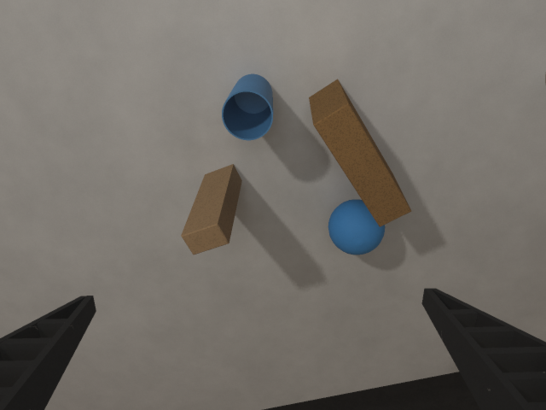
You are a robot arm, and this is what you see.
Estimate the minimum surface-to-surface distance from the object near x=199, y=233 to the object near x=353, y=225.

3.8 in.

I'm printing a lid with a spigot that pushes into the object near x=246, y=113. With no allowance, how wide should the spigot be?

1.5 in.

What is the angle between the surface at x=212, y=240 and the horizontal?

0 deg.

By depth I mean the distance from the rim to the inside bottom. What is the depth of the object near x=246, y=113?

2.3 in.

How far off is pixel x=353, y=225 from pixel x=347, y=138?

4.0 in.

